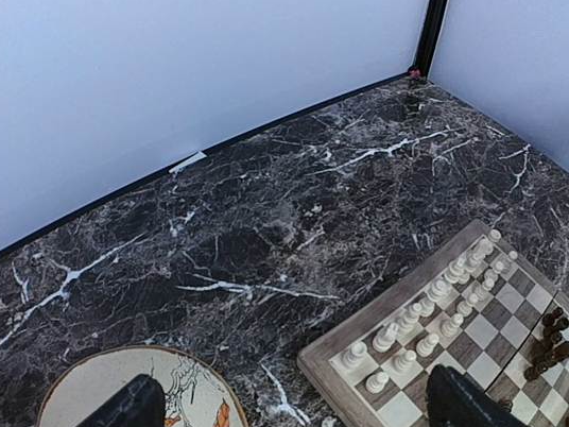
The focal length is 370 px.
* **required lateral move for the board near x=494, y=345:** right
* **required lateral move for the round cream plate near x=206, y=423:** left
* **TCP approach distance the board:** 0.16 metres
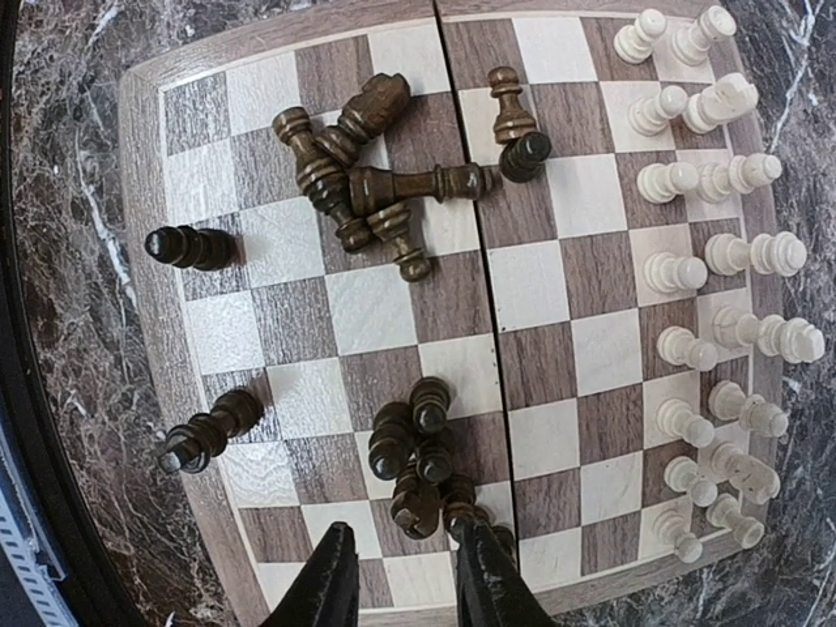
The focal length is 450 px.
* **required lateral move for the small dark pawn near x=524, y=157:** right
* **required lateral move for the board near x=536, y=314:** right
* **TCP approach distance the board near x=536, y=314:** 0.08 metres
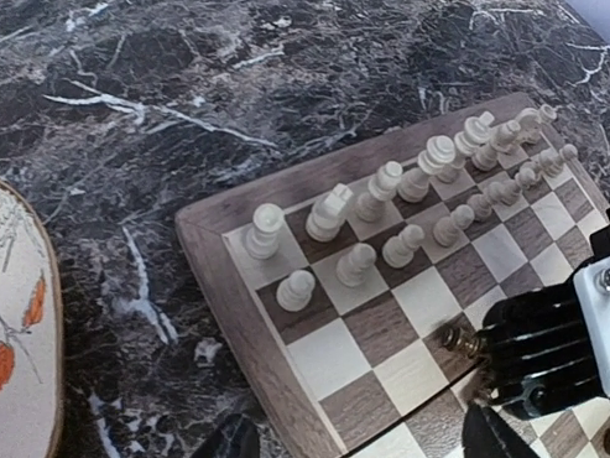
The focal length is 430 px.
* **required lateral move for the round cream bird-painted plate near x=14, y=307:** left
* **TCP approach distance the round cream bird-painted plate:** 0.07 metres
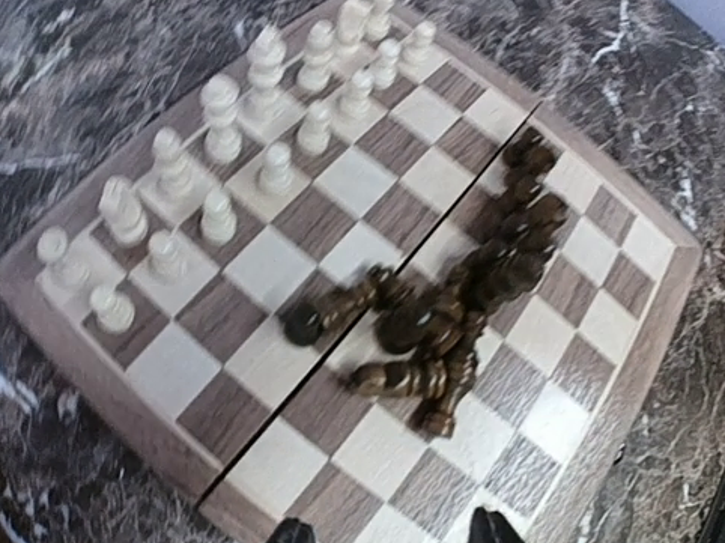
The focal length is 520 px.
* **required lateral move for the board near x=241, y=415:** left
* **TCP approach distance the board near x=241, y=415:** 0.09 metres
